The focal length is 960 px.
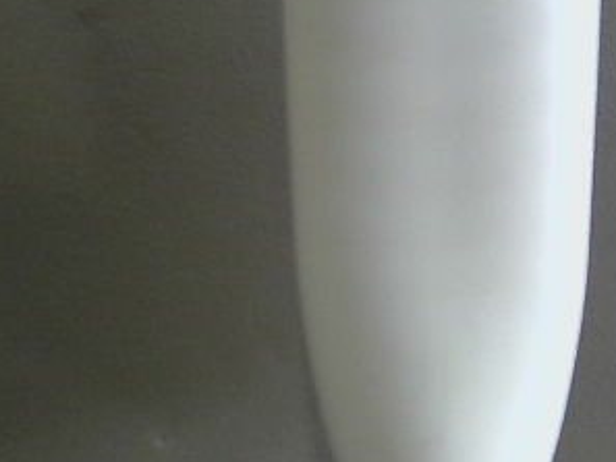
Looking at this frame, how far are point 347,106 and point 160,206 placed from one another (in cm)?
10.1

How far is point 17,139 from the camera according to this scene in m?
0.201

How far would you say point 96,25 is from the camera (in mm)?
196

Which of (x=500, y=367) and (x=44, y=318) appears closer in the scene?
(x=500, y=367)

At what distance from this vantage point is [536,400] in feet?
0.358

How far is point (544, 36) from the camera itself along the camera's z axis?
0.347 ft

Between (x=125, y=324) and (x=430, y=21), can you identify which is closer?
(x=430, y=21)

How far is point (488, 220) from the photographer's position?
0.105 meters

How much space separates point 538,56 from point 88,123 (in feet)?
0.387

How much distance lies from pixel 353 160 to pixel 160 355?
0.112 m

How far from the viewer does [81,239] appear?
20.4cm

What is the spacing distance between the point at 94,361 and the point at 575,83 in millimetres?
133

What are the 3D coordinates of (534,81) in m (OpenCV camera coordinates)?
(0.025, -0.017, 0.105)

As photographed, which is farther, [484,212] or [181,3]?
[181,3]

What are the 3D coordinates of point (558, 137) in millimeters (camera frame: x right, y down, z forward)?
(29, -11, 108)

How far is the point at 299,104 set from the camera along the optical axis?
0.371 feet

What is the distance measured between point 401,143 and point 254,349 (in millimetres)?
109

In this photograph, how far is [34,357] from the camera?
21.0 centimetres

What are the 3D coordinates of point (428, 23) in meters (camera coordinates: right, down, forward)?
(0.013, -0.023, 0.104)

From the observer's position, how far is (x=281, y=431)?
0.687 ft

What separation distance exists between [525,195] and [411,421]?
0.028m
